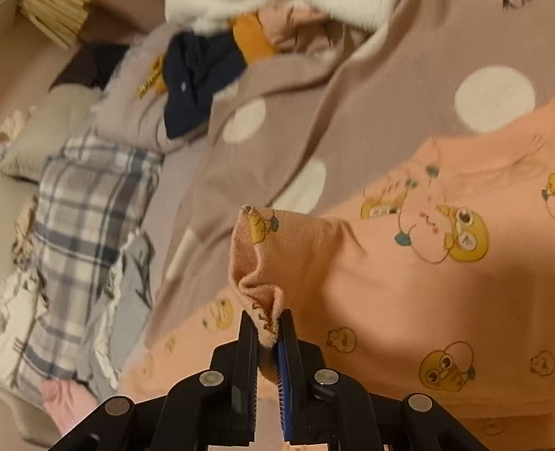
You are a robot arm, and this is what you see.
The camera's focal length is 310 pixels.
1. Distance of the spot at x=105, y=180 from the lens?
Somewhere near 0.621 metres.
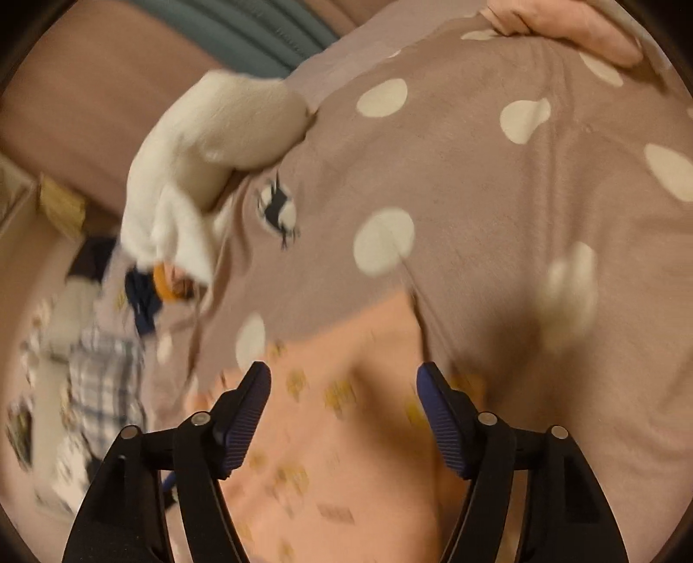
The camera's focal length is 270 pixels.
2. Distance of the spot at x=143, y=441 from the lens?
Somewhere near 0.061 metres.
